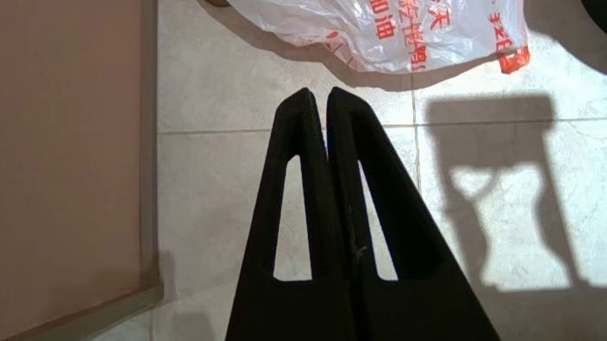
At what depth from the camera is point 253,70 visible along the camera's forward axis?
67.9cm

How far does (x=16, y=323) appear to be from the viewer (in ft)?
1.225

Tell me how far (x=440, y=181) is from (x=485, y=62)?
0.153 metres

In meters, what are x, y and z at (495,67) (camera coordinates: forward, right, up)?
(0.687, 0.225, 0.122)

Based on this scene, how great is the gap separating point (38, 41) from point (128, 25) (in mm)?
193

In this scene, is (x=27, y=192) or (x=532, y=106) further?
(x=532, y=106)

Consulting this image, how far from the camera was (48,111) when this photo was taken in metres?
0.410

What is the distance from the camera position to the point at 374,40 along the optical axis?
589mm

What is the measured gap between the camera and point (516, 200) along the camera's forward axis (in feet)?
2.199

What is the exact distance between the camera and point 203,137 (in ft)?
2.190

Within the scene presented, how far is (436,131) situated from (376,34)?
15.2cm

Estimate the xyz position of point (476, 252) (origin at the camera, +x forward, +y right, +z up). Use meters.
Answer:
(0.663, 0.192, -0.090)

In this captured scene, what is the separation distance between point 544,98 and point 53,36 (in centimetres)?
54.0

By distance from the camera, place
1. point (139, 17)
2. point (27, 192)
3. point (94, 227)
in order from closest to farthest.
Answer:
1. point (27, 192)
2. point (94, 227)
3. point (139, 17)

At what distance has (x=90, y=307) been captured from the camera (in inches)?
18.93

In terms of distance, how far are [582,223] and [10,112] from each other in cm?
59.9

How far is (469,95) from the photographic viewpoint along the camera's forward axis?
68.3 centimetres

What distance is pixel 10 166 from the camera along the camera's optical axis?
361mm

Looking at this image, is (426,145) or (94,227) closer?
(94,227)

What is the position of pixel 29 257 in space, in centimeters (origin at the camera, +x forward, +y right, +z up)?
(38.6, -18.9, -5.9)

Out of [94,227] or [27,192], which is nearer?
[27,192]

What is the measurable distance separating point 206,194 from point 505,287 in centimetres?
35.1

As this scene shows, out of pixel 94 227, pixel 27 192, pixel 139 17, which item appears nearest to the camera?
pixel 27 192
